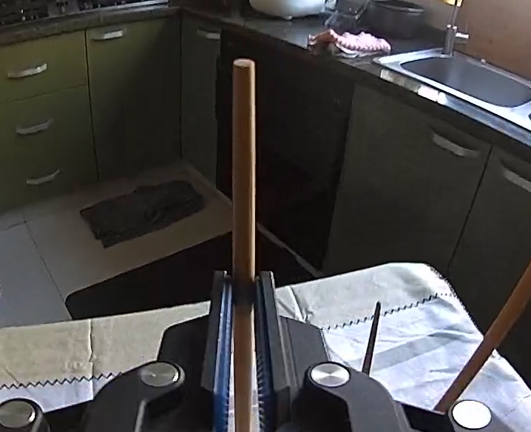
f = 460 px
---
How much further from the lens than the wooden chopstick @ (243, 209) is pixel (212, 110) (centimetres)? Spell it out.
One hundred sixty centimetres

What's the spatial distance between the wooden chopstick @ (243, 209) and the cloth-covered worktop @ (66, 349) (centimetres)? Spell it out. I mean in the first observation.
Forty-two centimetres

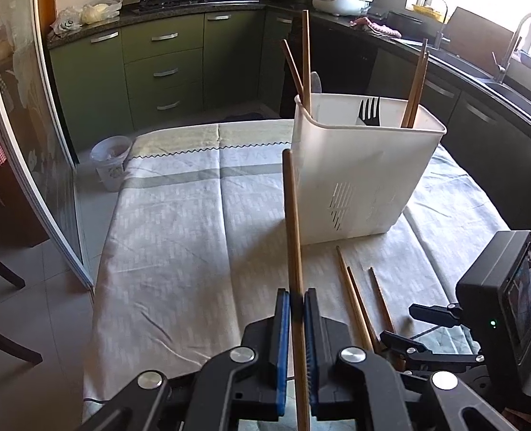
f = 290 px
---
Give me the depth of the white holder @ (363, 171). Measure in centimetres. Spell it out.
Twenty-six centimetres

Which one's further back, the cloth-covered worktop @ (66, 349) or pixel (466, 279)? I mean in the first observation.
Pixel (466, 279)

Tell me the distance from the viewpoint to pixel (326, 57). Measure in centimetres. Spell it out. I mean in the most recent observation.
One hundred twenty-eight centimetres

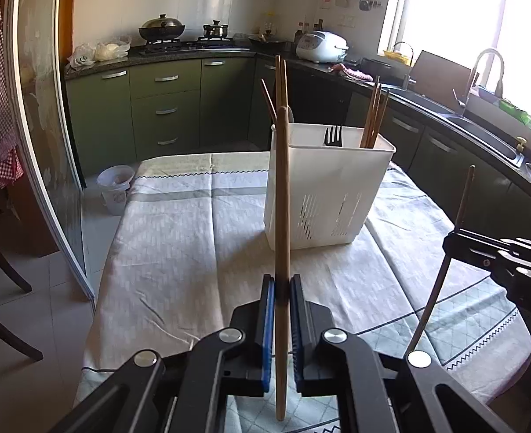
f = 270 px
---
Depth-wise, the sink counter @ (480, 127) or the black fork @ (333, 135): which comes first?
The black fork

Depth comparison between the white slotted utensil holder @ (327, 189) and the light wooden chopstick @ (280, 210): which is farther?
The white slotted utensil holder

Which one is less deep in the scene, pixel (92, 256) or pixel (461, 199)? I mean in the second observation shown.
Pixel (461, 199)

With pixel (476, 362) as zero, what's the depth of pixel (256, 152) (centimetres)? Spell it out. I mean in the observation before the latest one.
Thirty centimetres

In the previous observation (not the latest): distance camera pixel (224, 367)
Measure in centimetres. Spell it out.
Seven centimetres

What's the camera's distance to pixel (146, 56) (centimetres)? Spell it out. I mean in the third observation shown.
One hundred thirty-six centimetres

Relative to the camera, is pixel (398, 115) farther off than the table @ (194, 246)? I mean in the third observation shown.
Yes

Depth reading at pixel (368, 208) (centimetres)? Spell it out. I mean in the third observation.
Thirty-five centimetres

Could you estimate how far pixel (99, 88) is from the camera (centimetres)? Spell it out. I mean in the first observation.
One hundred sixty-two centimetres

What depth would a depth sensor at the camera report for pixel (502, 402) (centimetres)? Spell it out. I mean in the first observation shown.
Forty-four centimetres

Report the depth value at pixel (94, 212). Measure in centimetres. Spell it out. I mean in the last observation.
One hundred forty-two centimetres

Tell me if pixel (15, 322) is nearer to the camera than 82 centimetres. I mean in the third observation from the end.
No

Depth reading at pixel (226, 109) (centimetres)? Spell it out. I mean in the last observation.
One hundred eighty-five centimetres

